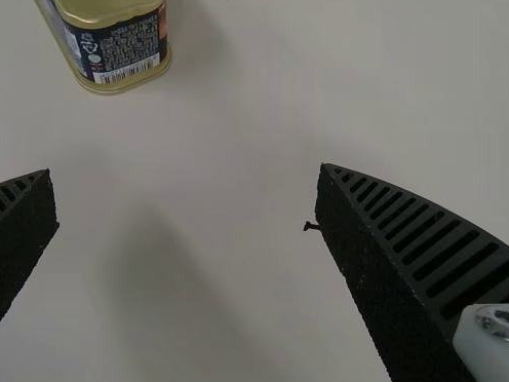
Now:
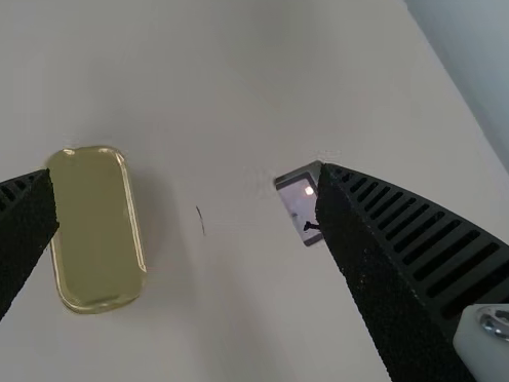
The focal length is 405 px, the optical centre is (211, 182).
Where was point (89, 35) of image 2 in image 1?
out of view
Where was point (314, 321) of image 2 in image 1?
[386, 54]
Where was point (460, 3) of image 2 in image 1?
out of view
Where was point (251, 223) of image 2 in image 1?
out of view
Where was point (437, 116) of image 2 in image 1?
out of view
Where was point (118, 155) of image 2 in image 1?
out of view
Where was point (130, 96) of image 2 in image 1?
out of view
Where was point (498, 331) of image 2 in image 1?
on the gripper
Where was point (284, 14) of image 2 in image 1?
out of view
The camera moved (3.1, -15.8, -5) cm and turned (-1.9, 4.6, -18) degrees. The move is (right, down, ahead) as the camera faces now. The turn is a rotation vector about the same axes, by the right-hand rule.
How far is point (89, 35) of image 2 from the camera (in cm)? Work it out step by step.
In image 1: out of view, so can't triangulate
Depth ≈ 32.6 cm
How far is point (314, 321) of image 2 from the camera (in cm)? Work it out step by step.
In image 1: (386, 54)
Lens distortion: small
Corrected for the turn = (386, 54) rotated by (1.9, -4.6, 18) degrees = (382, 98)
Parallax in y = 98 - 321 = -223 px
Pixels from centre = 98 - 182 = -84 px
Depth = (focal length · move down - pixels from centre · move ahead) / parallax = (405 · (-15.8) - (-84) · (-5)) / (-223) = (-6399 - 420) / (-223) = -6819 / (-223) = 30.6 cm
